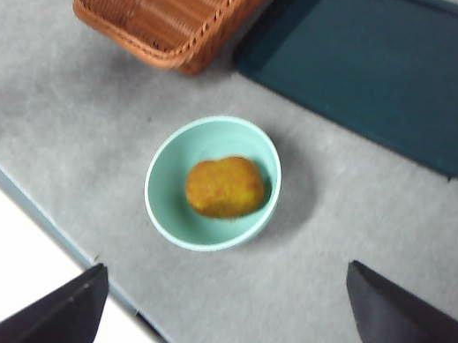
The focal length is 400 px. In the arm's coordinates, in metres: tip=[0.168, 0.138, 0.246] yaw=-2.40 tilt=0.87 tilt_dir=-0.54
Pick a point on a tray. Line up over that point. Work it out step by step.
Tray: pixel (379, 62)
Spot straight below the gripper: (316, 336)
Error right in the image ≈ 0.084 m
Error up in the image ≈ 0.246 m
Image right, in the arm's axes = (cos(yaw), sin(yaw)) = (cos(-2.40), sin(-2.40)) = (-0.737, -0.675)
Image up, in the arm's axes = (-sin(yaw), cos(yaw)) = (0.675, -0.737)
Move = error right × image right + error up × image up = 0.084 × (-0.737, -0.675) + 0.246 × (0.675, -0.737) = (0.104, -0.238) m
Goal = tip + move = (0.168, 0.138) + (0.104, -0.238) = (0.272, -0.100) m
Length of the move = √(0.104² + (-0.238)²) = 0.260 m
Already lined up (within 0.02 m)? 0.260 ≥ 0.02, so no
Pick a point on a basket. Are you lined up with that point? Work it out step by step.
Basket: pixel (172, 9)
Spot straight below the gripper: (316, 336)
Error right in the image ≈ -0.135 m
Error up in the image ≈ 0.372 m
Image right, in the arm's axes = (cos(yaw), sin(yaw)) = (cos(-2.40), sin(-2.40)) = (-0.737, -0.675)
Image up, in the arm's axes = (-sin(yaw), cos(yaw)) = (0.675, -0.737)
Move = error right × image right + error up × image up = -0.135 × (-0.737, -0.675) + 0.372 × (0.675, -0.737) = (0.351, -0.183) m
Goal = tip + move = (0.168, 0.138) + (0.351, -0.183) = (0.519, -0.045) m
Length of the move = √(0.351² + (-0.183)²) = 0.396 m
Lined up (within 0.02 m)? 0.396 ≥ 0.02, so no
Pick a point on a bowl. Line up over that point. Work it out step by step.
Bowl: pixel (213, 233)
Spot straight below the gripper: (316, 336)
Error right in the image ≈ -0.082 m
Error up in the image ≈ 0.088 m
Image right, in the arm's axes = (cos(yaw), sin(yaw)) = (cos(-2.40), sin(-2.40)) = (-0.737, -0.675)
Image up, in the arm's axes = (-sin(yaw), cos(yaw)) = (0.675, -0.737)
Move = error right × image right + error up × image up = -0.082 × (-0.737, -0.675) + 0.088 × (0.675, -0.737) = (0.120, -0.010) m
Goal = tip + move = (0.168, 0.138) + (0.120, -0.010) = (0.288, 0.128) m
Length of the move = √(0.120² + (-0.010)²) = 0.120 m
Already lined up (within 0.02 m)? 0.120 ≥ 0.02, so no
